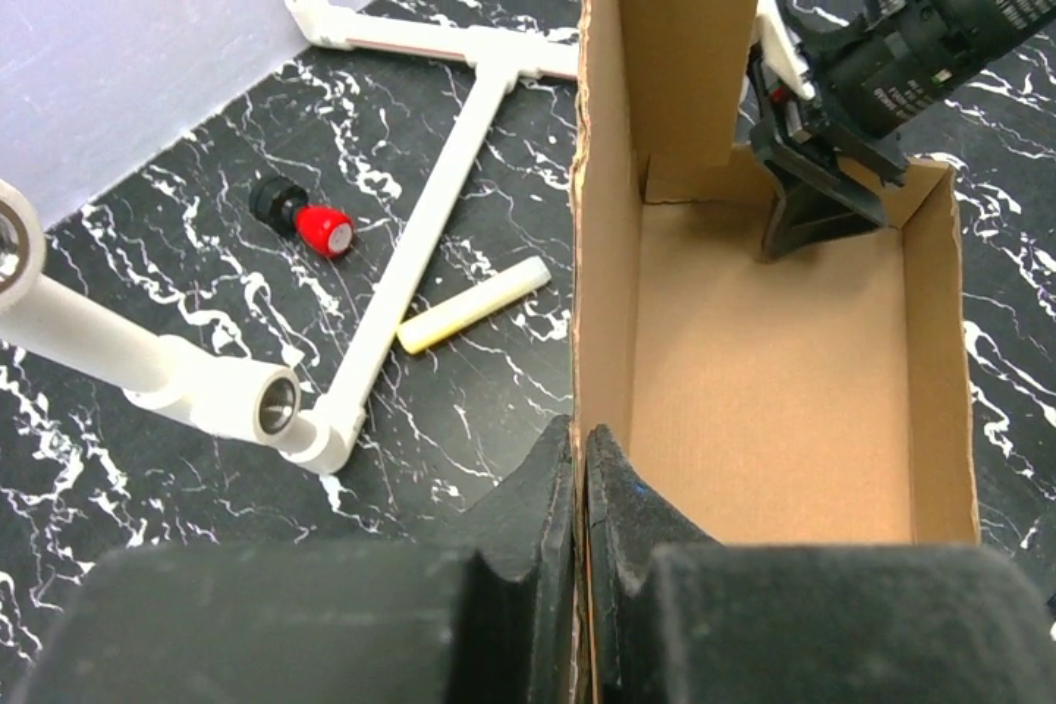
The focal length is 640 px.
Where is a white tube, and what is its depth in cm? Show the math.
Location: (427, 329)
Opposite edges: (401, 343), (544, 265)
Apparent size = sqrt((544 - 401)^2 + (343 - 265)^2) = 163 px
Actual size ≈ 11.7 cm
Depth = focal length * actual size / apparent size = 640 * 11.7 / 163 = 45.9 cm
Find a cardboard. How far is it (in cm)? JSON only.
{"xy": [769, 374], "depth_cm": 41.0}
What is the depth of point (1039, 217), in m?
0.473
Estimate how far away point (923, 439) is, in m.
0.383
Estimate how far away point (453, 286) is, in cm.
48.5
